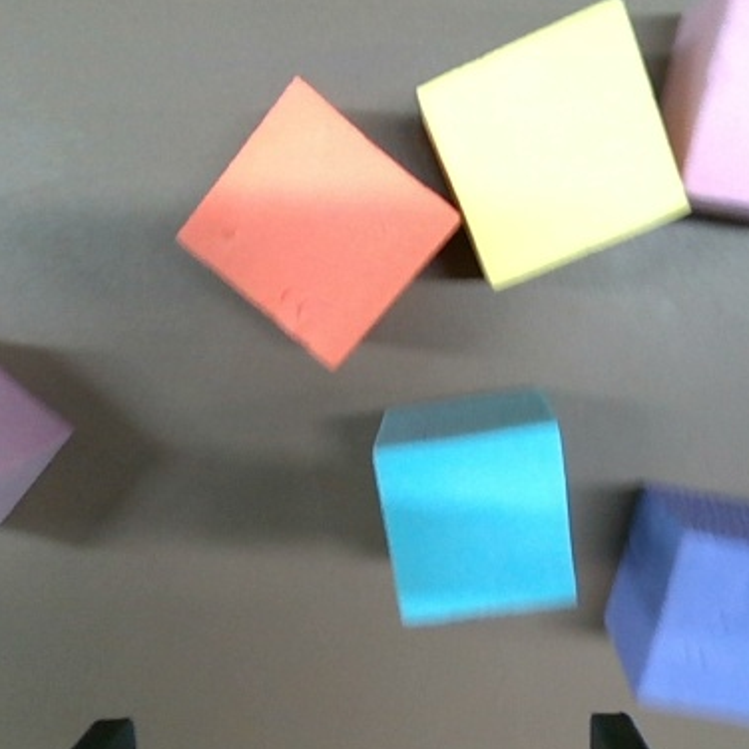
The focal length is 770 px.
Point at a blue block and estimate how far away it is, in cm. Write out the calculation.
Pixel: (473, 477)
Endpoints: (385, 519), (567, 495)
Size in the image = √((567 − 385)² + (519 − 495)²) = 184 px
Real size ≈ 5.8 cm
Distance = focal length × real size ÷ size in the image = 770 × 5.8 ÷ 184 = 24.3 cm
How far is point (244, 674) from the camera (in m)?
0.337
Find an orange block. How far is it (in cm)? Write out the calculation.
Pixel: (313, 224)
Endpoints: (236, 157), (397, 293)
Size in the image = √((397 − 236)² + (293 − 157)²) = 211 px
Real size ≈ 6.2 cm
Distance = focal length × real size ÷ size in the image = 770 × 6.2 ÷ 211 = 22.6 cm
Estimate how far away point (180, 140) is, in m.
0.281
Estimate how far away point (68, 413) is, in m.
0.313
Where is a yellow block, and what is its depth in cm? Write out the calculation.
Pixel: (546, 132)
Endpoints: (515, 42), (598, 249)
Size in the image = √((598 − 515)² + (249 − 42)²) = 223 px
Real size ≈ 6.1 cm
Distance = focal length × real size ÷ size in the image = 770 × 6.1 ÷ 223 = 21.1 cm
